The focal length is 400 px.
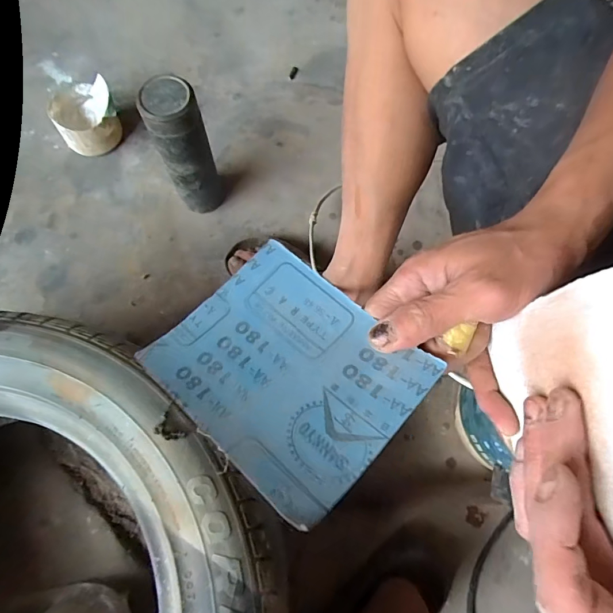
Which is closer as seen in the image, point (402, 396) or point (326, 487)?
point (326, 487)

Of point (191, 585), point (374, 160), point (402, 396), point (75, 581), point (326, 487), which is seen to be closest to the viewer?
point (326, 487)

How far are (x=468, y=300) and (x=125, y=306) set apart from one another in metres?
0.541

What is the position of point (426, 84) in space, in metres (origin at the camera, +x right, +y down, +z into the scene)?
(0.102, -0.188, 0.342)

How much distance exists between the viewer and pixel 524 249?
0.693 feet

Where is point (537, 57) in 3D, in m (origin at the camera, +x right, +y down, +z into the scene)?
(0.165, -0.178, 0.289)

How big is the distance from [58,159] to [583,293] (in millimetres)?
787

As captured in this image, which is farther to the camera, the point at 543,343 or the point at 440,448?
the point at 440,448

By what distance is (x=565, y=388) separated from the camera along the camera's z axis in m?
0.181

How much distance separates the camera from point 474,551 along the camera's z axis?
1.757ft

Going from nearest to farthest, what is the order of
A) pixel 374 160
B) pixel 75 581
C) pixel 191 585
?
1. pixel 191 585
2. pixel 374 160
3. pixel 75 581

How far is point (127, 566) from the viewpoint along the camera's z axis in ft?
1.680

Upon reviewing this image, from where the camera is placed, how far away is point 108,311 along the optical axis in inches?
23.92

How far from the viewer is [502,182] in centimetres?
32.3

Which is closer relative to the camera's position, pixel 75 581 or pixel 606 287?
pixel 606 287

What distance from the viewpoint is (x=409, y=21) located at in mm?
317

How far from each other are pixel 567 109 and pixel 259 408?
302 mm

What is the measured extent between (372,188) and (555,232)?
23.2cm

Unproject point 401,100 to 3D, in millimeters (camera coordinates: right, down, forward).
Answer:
(85, -184, 361)

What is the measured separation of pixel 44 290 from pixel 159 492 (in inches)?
16.50

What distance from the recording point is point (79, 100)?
2.203 ft

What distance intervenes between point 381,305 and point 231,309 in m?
0.094

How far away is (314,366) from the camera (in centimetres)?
23.4
